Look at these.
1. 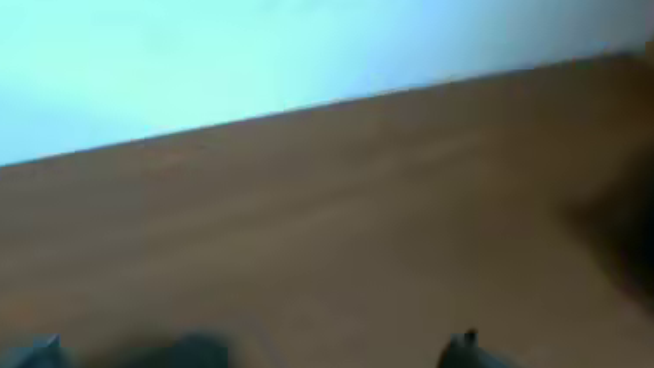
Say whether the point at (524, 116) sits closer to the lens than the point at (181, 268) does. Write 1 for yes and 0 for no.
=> 0
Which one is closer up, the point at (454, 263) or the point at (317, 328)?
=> point at (317, 328)
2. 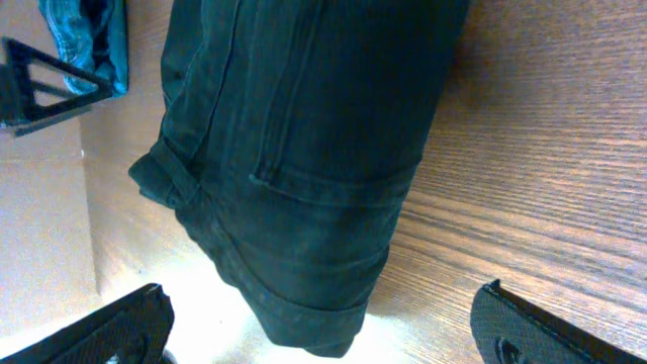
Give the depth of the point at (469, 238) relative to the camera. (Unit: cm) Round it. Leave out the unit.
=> 17
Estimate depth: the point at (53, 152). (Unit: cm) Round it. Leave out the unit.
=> 77
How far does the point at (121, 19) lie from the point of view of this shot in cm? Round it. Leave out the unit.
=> 50
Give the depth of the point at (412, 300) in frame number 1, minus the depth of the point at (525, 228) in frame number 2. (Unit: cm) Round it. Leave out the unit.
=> 28
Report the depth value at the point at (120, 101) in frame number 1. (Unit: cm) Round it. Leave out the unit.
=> 44
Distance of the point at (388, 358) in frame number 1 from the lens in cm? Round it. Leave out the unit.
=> 40
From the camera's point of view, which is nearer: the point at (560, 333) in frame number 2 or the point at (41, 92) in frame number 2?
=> point at (560, 333) in frame number 2
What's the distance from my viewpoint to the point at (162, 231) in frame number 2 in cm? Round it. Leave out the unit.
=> 48
